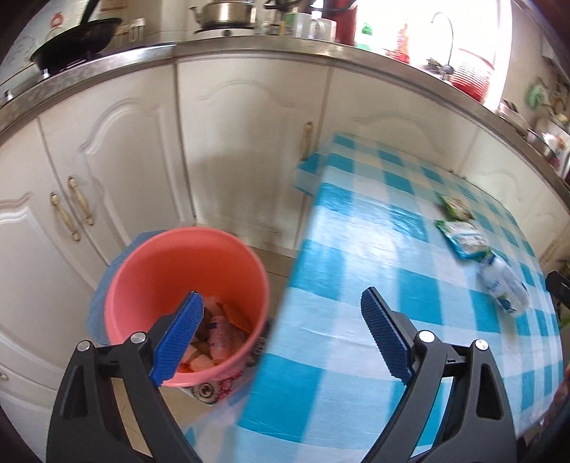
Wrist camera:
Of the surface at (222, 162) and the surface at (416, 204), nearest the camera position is the surface at (416, 204).
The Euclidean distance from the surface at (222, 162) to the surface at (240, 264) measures 43cm.
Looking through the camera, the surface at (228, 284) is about 38cm away.
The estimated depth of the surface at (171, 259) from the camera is 32cm.
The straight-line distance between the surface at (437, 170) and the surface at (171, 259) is 61cm.
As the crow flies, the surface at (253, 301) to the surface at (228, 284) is 7cm.
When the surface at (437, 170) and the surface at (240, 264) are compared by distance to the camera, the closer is the surface at (240, 264).
